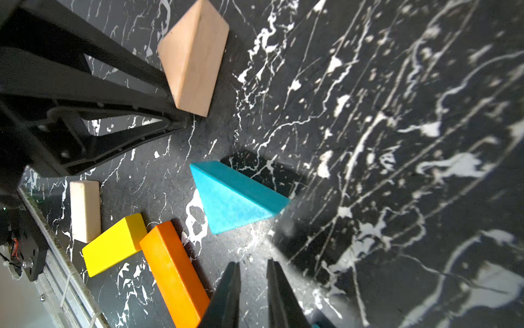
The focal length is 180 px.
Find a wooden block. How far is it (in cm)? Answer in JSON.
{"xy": [191, 47], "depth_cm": 10.4}
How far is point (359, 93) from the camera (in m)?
0.10
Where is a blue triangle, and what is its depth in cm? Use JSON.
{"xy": [239, 202], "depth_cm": 9.3}
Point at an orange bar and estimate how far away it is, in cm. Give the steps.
Position in the image: (179, 284)
Opposite edges: (157, 285), (193, 268)
Size in the image = √((193 − 157)² + (285 − 268)²) = 40 px
Real size ≈ 3.2 cm
Depth = focal length × real size ÷ size in the image = 180 × 3.2 ÷ 40 = 14.4 cm
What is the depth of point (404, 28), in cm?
8.6
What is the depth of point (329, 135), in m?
0.10
